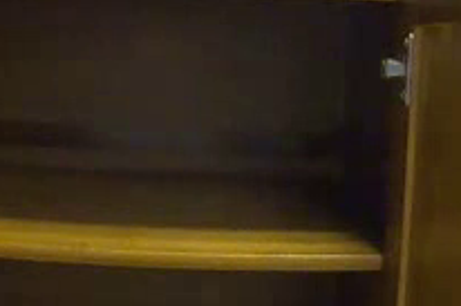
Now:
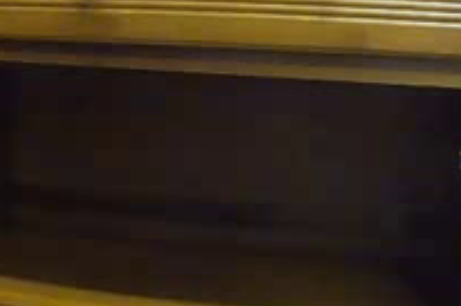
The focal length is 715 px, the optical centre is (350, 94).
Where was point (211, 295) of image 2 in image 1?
[131, 219]
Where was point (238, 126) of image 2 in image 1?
[138, 52]
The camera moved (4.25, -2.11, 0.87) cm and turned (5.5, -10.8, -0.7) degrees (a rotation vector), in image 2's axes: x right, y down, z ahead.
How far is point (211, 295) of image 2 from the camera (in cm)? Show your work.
Match in image 1: (131, 219)
Lens distortion: too large to triangulate
Estimated depth ≈ 60.4 cm
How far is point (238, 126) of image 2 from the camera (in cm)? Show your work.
Match in image 1: (138, 52)
Lens distortion: too large to triangulate
Estimated depth ≈ 88.5 cm
